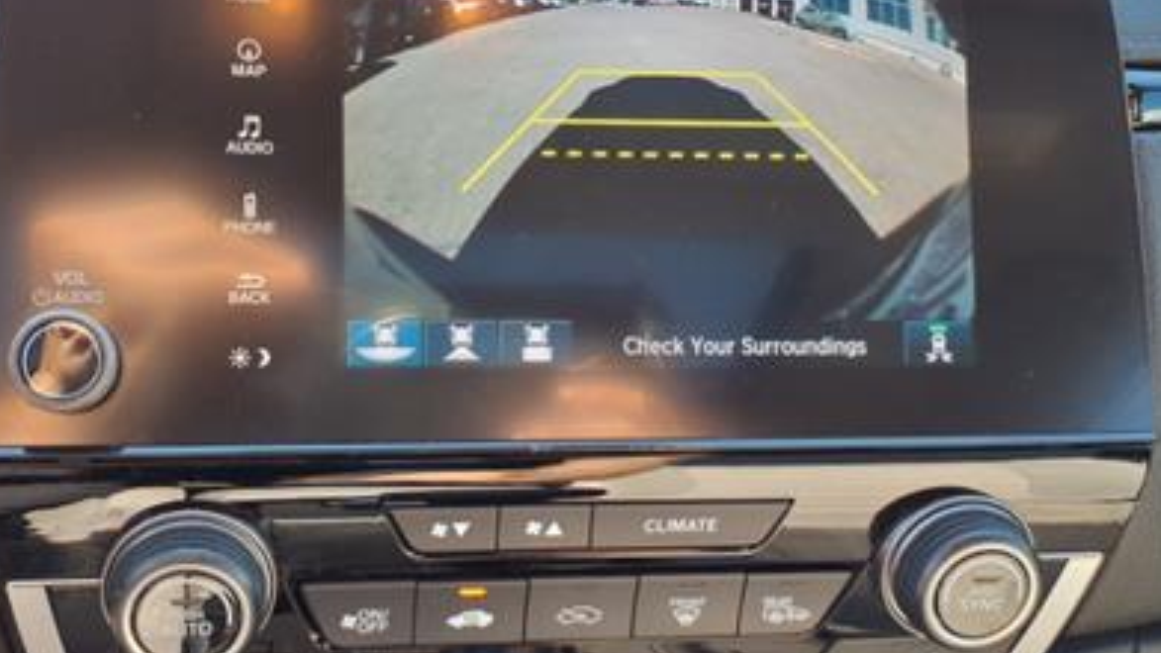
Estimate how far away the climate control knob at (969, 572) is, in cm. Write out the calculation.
Edges: (876, 569), (1041, 569)
Real size ≈ 4.0 cm
Size in pixels = 1041 − 876 = 165 px
Focal length ≈ 1480 px
Distance from the camera = focal length × real size ÷ size in pixels = 1480 × 4.0 ÷ 165 = 35.9 cm
